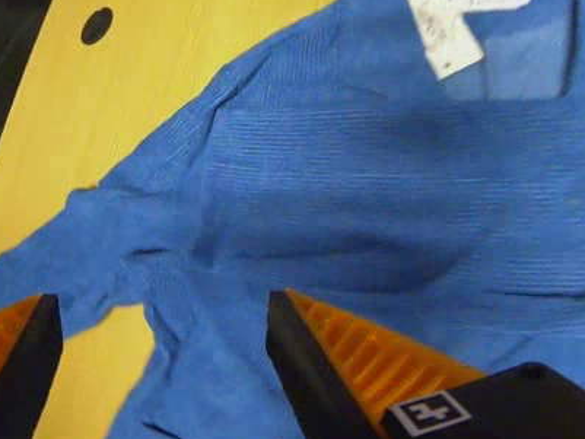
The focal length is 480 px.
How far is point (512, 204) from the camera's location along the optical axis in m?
0.237

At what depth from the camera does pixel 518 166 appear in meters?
0.239

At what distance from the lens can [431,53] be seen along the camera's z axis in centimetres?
27.9

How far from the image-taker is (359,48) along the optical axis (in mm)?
301

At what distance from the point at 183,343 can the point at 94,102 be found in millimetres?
297

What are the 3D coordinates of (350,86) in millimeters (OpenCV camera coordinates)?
(42, -97, 300)

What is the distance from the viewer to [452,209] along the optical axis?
0.256 metres

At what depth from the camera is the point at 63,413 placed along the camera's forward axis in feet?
1.234

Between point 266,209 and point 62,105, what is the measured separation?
1.037 ft

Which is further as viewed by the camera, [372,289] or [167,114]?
[167,114]

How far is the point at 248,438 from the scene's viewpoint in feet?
0.923

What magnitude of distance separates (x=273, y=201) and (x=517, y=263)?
6.41 inches

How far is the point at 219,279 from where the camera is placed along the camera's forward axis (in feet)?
1.052

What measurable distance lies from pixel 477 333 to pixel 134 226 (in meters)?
0.278

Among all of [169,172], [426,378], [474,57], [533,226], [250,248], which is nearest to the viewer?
[426,378]

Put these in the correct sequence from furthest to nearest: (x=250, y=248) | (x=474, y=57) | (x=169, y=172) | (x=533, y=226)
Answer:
(x=169, y=172) > (x=250, y=248) > (x=474, y=57) > (x=533, y=226)

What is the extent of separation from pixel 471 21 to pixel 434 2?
3.2 cm

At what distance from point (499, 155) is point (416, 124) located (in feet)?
0.191

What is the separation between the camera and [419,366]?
0.116 m

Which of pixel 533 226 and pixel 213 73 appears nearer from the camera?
pixel 533 226

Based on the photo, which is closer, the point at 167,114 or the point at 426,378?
the point at 426,378

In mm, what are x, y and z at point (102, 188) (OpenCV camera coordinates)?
(-172, -28, 400)

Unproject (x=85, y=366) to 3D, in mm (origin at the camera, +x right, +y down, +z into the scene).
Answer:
(-170, 160, 375)
